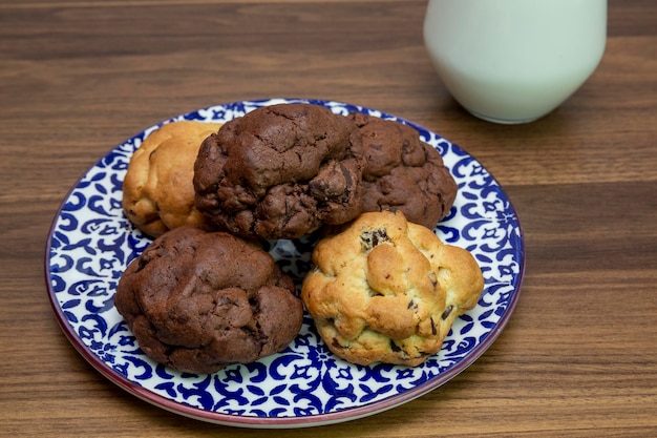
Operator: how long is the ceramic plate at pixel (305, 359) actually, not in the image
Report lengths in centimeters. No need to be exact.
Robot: approximately 21 centimeters
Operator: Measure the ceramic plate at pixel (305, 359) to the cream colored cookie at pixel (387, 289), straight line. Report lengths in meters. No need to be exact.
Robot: approximately 0.05 meters
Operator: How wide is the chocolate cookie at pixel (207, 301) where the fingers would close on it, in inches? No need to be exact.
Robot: approximately 3 inches
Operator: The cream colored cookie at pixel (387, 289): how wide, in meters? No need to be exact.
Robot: approximately 0.08 meters
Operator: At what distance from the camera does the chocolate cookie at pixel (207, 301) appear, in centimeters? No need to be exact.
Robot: approximately 50 centimeters
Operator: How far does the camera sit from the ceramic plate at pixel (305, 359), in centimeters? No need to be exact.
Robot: approximately 52 centimeters
